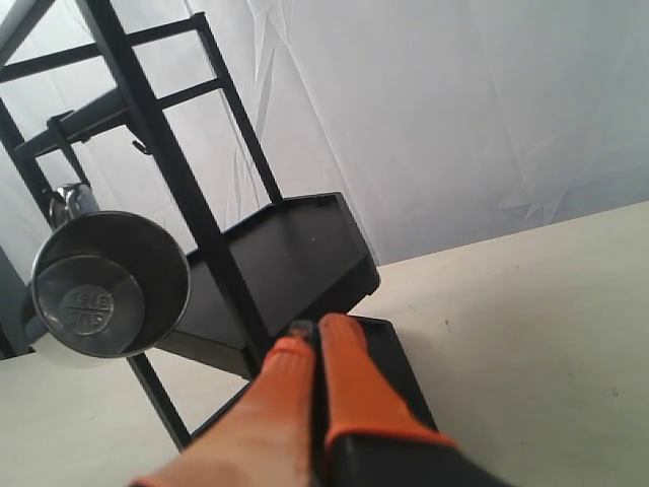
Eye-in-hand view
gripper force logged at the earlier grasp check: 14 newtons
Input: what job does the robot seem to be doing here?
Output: hanging or removing a mug on a rack
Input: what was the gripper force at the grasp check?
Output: 14 newtons
Input: For the surface at column 592, row 92 and the black rack @ column 289, row 249, whose distance to the camera is larger?
Output: surface at column 592, row 92
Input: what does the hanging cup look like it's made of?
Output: shiny metal, likely steel
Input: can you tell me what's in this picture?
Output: a gripper with orange fingers points toward a black rack with a metal mug hanging on its left side, on a pale surface with a white sheet behind.
Input: What's the length of the vector from the surface at column 191, row 71 to the steel mug @ column 106, row 283, in cm?
Output: 51.2
